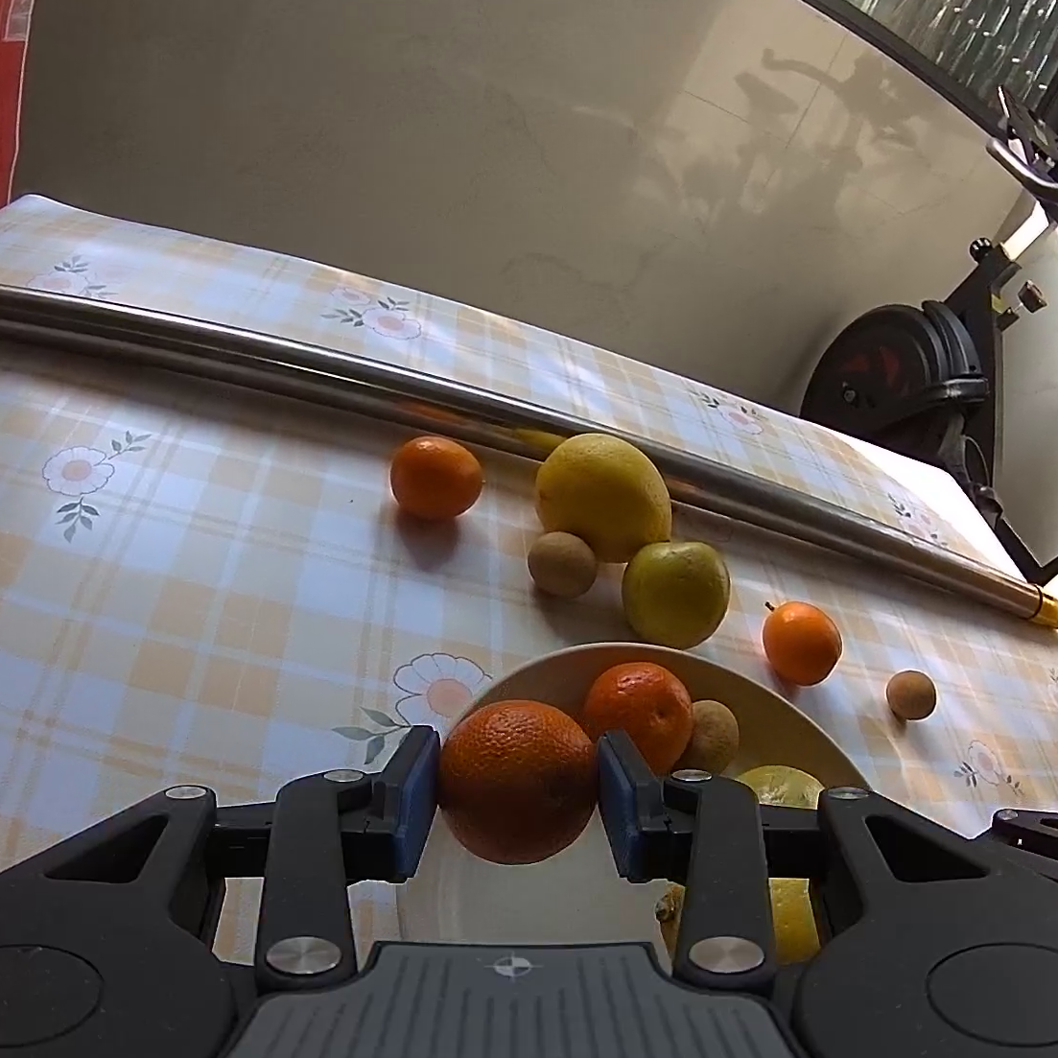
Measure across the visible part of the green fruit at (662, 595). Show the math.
True span ≈ 4.5 cm
Edge pixels: (623, 595), (729, 595)
Apparent span = 729 − 623 = 106 px
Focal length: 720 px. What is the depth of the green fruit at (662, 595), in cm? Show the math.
Depth = focal length × true span / apparent span = 720 × 4.5 / 106 = 30.6 cm
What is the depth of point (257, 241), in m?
1.314
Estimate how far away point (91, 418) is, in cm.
27.7
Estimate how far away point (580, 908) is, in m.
0.208
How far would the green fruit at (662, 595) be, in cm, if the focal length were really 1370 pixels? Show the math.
Depth = focal length × true span / apparent span = 1370 × 4.5 / 106 = 58.2 cm
